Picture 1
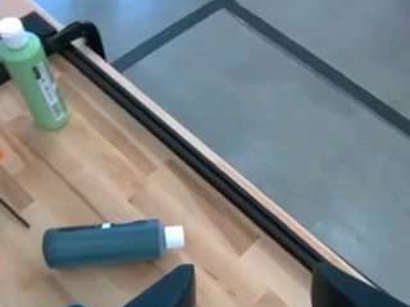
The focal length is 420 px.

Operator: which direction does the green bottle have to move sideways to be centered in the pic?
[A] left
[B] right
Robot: [B]
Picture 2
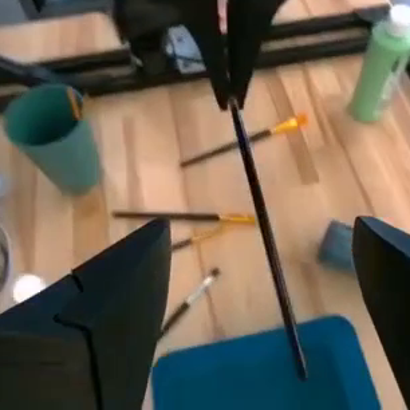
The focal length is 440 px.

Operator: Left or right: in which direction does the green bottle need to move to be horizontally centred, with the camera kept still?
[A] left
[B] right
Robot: [A]
